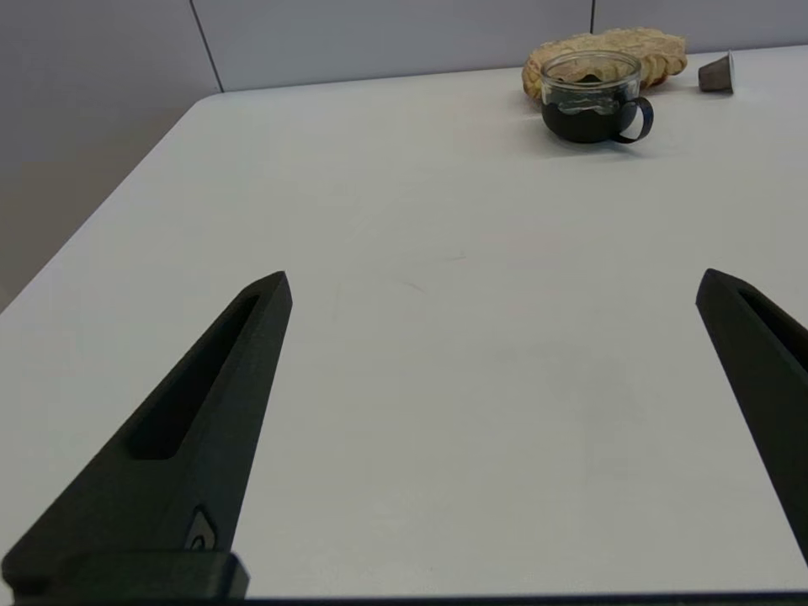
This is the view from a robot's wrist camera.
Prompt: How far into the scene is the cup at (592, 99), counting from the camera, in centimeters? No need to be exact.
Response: 40 centimeters or so.

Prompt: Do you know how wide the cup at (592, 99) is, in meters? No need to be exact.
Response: It's about 0.07 meters across.

